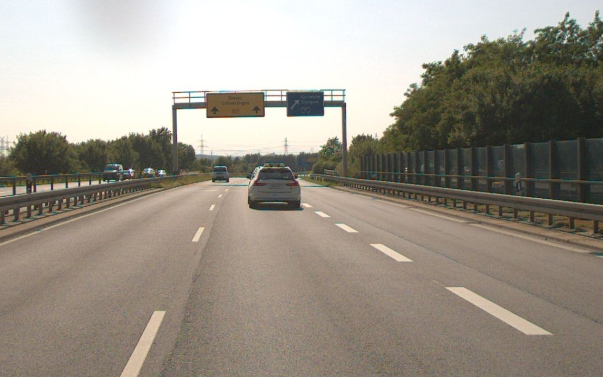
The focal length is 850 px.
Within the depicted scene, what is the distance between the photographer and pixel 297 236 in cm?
1891

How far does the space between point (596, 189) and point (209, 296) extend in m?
13.9

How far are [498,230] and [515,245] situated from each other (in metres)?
4.06

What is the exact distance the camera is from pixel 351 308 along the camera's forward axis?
9.46 metres

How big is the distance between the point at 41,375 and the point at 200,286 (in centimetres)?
479

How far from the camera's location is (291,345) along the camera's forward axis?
7.31 metres

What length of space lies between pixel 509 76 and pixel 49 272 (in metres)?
52.0

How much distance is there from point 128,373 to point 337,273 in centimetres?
619

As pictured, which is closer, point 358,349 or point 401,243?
point 358,349

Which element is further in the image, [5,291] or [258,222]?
[258,222]

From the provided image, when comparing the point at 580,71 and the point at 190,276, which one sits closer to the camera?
the point at 190,276

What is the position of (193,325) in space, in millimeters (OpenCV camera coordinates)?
(-1055, 1268, 8298)

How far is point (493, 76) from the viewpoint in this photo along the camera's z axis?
6033cm

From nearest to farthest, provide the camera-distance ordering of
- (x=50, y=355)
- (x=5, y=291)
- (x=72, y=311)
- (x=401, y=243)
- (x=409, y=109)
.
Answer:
1. (x=50, y=355)
2. (x=72, y=311)
3. (x=5, y=291)
4. (x=401, y=243)
5. (x=409, y=109)

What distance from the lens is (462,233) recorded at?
66.2 feet

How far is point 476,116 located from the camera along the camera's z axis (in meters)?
58.5

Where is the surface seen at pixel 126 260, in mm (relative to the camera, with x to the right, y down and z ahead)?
(-2896, 1126, 13991)

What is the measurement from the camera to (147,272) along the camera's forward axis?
12.3 m

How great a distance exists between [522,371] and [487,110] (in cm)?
5363

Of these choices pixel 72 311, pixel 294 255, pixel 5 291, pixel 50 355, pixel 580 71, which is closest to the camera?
pixel 50 355

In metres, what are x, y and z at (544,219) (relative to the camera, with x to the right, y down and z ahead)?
(6.28, 0.76, 22.32)

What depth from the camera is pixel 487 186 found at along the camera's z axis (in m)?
29.7

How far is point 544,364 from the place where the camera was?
681cm
